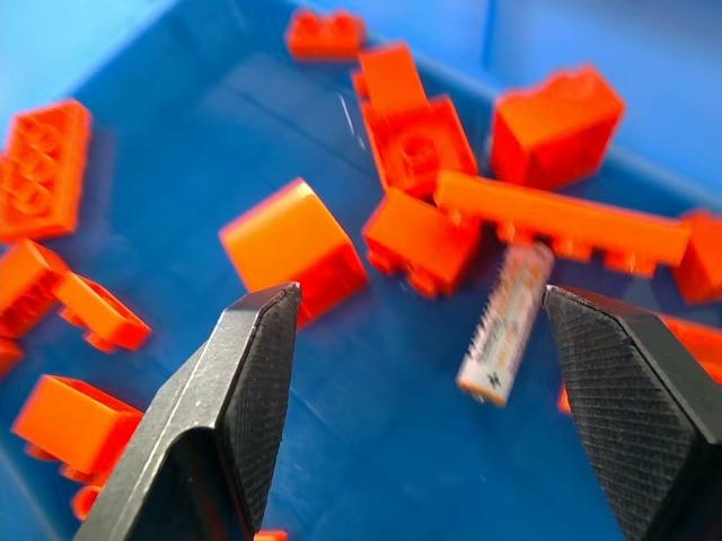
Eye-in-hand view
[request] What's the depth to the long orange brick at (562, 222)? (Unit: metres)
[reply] roughly 0.119 meters
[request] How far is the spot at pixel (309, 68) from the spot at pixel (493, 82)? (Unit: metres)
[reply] roughly 0.079 meters
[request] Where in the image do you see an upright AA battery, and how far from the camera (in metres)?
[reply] upright AA battery not visible
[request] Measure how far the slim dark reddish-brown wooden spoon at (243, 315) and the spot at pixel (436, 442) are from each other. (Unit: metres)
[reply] no slim dark reddish-brown wooden spoon visible
